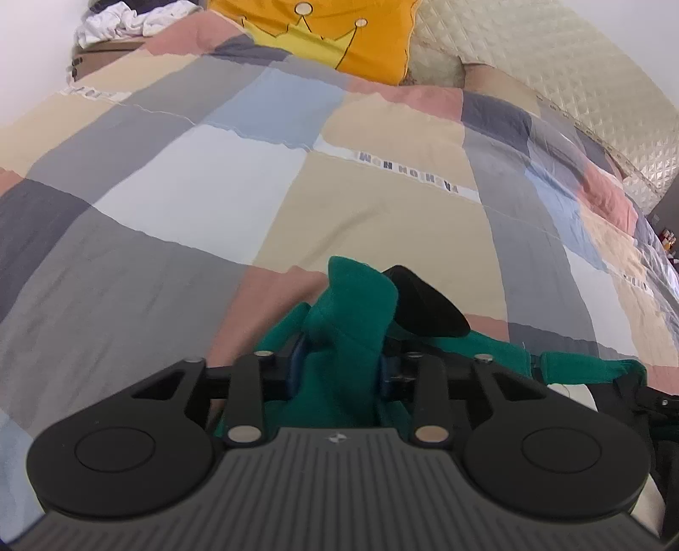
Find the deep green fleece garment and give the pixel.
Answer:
(339, 339)

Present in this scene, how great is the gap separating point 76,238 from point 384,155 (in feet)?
1.232

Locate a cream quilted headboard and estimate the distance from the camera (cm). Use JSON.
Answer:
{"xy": [551, 71], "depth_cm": 69.2}

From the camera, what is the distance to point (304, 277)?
240 millimetres

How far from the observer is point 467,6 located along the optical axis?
644 mm

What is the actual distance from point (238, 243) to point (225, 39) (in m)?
0.609

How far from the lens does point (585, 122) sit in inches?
29.45

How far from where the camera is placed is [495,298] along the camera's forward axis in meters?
0.282

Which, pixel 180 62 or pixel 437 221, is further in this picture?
pixel 180 62

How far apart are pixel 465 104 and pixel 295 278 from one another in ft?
1.911

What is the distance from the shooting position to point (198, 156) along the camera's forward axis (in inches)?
12.22

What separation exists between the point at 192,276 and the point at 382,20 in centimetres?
80.1

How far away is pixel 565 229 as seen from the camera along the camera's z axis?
46.1 cm

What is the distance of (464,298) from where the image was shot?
271 millimetres

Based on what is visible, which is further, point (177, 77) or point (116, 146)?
point (177, 77)

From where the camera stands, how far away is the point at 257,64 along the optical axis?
1.722 feet

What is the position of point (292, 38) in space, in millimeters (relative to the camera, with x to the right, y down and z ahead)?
(-122, -557, 628)

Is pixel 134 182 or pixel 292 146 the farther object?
pixel 292 146

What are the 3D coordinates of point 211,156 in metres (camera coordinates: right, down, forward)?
(-0.143, -0.122, 0.316)
